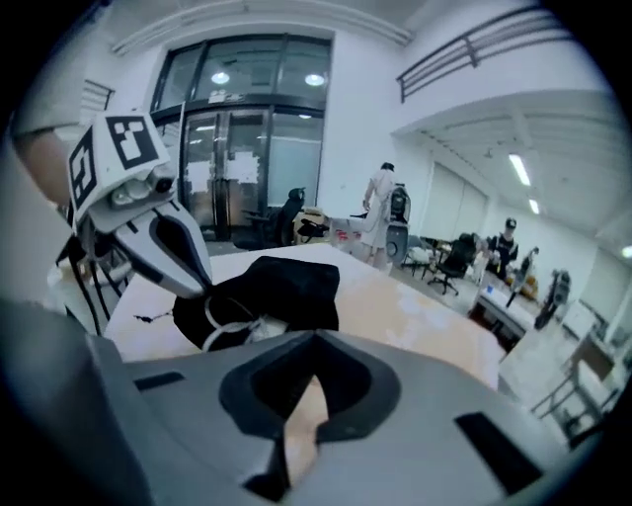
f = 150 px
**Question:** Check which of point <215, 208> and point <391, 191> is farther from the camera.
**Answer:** Point <215, 208>.

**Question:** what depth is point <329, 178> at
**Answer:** About 2.28 m.

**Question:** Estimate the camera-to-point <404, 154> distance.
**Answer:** About 2.25 m.

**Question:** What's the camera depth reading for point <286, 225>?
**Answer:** About 1.64 m.

